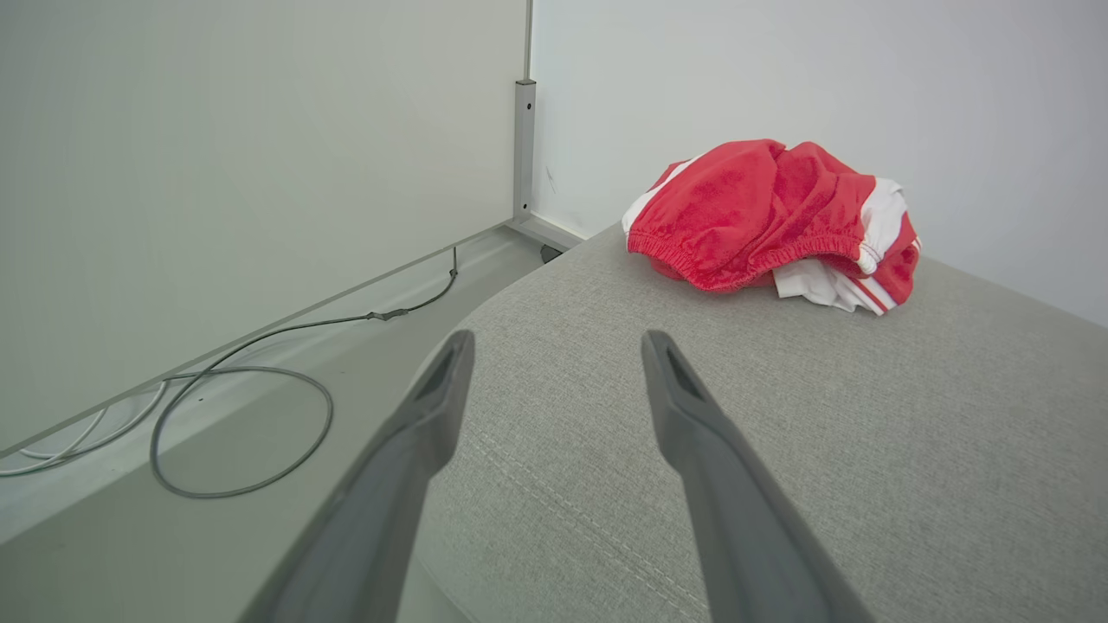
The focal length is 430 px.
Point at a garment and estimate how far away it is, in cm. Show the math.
Location: (759, 215)
Endpoints: (636, 199), (917, 238)
Span in the image = sqrt((917 - 636)^2 + (238 - 199)^2) = 284 px
True span: about 19.9 cm
Depth = focal length * true span / span in the image = 430 * 19.9 / 284 = 30.1 cm
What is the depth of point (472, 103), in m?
0.718
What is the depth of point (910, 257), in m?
0.311
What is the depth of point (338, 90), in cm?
54.4
